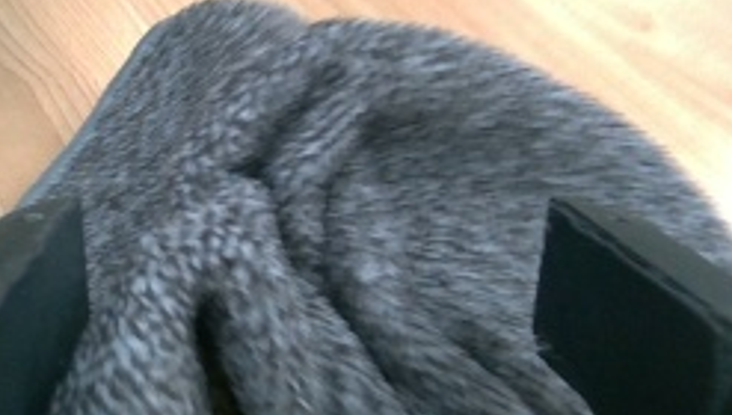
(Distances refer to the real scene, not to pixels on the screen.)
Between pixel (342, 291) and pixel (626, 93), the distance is 14.3 cm.
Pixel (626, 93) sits 23.7 cm from the camera.
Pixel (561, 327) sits 10.0 cm from the camera.
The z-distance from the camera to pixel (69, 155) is 16.4 cm.
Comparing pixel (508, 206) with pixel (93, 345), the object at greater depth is pixel (508, 206).
